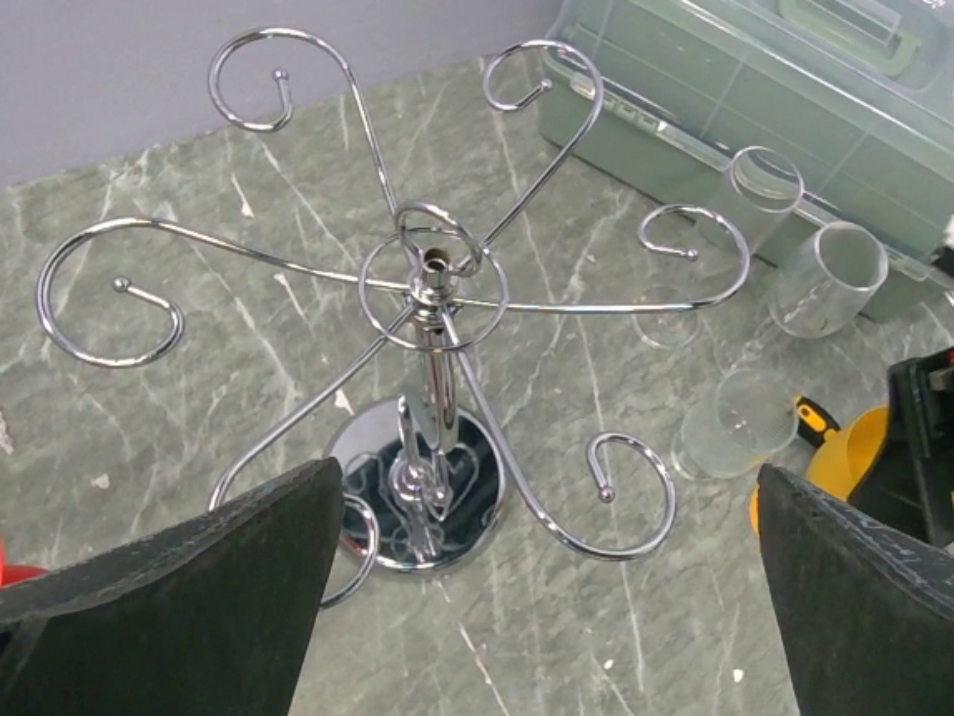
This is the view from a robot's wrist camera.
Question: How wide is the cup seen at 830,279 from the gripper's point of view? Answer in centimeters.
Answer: About 6.1 cm.

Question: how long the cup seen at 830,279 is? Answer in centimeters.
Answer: About 9.6 cm.

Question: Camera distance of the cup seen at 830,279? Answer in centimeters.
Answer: About 50.7 cm.

